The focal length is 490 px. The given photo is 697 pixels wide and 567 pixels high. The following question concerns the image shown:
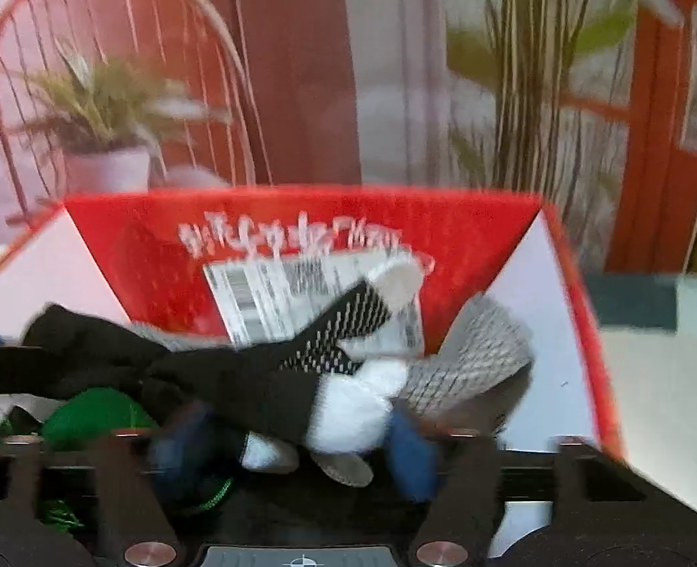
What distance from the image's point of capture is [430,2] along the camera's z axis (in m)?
0.413

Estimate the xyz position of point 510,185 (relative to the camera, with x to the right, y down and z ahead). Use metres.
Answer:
(0.175, -0.104, 0.505)

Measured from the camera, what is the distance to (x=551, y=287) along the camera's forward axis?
0.208 m

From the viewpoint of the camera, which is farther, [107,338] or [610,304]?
[610,304]

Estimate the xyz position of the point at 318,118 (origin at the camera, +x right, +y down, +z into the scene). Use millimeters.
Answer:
(-30, -175, 508)

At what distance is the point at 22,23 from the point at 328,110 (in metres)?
0.423

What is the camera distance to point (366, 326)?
212 mm

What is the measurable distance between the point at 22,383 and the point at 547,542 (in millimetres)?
213

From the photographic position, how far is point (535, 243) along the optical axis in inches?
9.51

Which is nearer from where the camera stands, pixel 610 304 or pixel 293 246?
pixel 293 246

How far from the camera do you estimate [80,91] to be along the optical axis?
52.8 cm

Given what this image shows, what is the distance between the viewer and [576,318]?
7.05 inches

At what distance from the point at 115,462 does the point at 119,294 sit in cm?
29.3

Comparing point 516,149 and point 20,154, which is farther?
point 20,154

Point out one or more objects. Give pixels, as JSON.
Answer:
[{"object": "green tasselled toy", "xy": [95, 413]}, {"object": "rolled black sock", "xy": [215, 379]}]

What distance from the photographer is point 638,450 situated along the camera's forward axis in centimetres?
26.2

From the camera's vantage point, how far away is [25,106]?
21.63 inches

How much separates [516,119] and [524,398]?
0.355 m
